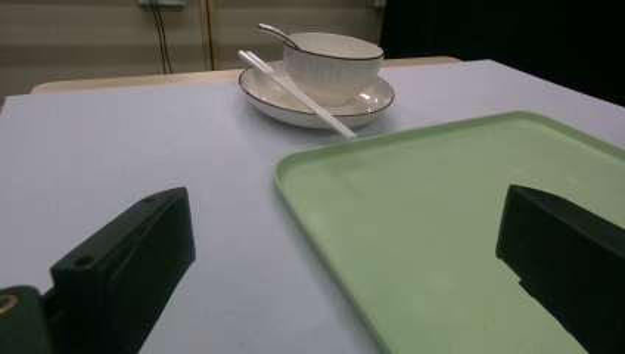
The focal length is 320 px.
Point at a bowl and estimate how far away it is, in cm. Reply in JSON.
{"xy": [332, 64], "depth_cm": 32.2}
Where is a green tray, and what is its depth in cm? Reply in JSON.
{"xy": [395, 196], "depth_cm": 25.9}
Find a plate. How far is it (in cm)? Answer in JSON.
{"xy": [270, 105], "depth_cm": 31.3}
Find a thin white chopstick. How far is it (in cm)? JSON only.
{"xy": [270, 73], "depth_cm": 37.1}
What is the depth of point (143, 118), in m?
0.327
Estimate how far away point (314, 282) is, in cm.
18.9
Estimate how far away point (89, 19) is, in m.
1.166
